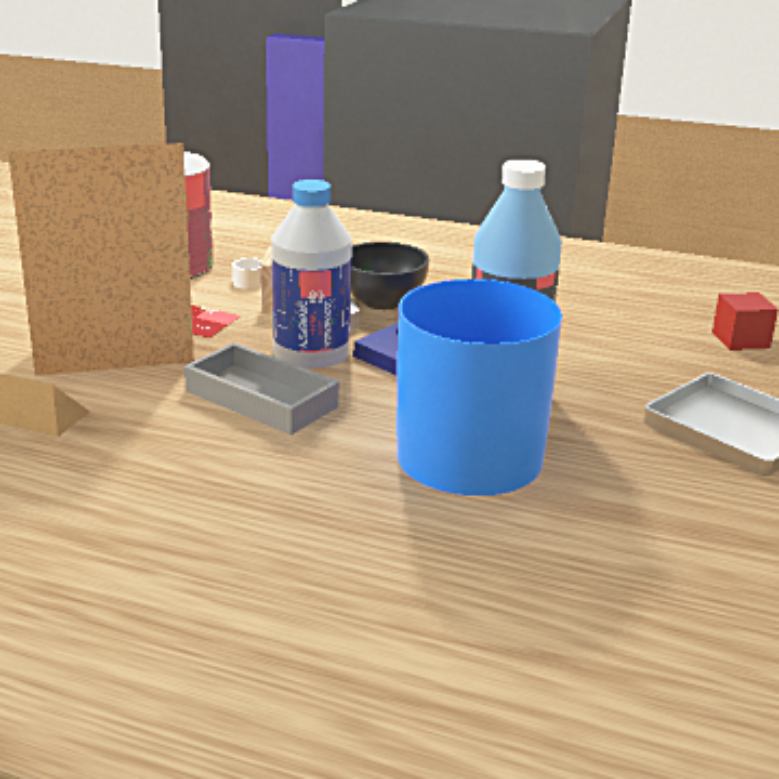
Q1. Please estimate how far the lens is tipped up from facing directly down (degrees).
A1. ~62°

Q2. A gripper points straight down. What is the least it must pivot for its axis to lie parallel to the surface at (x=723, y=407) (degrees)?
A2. ~90°

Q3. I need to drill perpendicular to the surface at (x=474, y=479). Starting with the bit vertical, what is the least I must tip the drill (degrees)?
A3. ~87°

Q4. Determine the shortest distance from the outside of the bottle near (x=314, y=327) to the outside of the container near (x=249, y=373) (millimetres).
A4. ~30 millimetres

